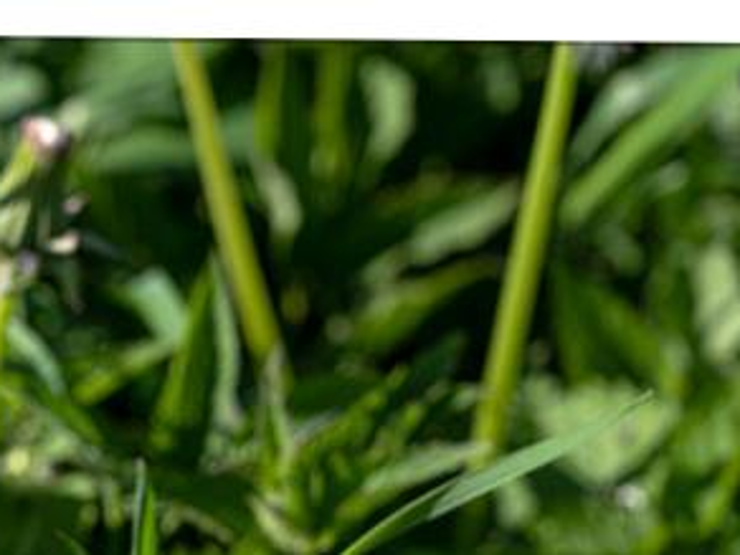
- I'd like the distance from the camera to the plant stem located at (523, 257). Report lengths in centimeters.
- About 46.8 cm from the camera.
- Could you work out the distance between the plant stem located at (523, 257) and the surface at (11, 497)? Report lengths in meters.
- About 0.095 m apart.
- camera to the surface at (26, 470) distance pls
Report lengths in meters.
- Maybe 0.449 m.
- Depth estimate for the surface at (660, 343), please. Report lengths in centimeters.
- 48.9 cm, roughly.
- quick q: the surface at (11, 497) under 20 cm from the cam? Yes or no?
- No
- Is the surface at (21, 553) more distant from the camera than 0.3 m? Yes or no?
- Yes
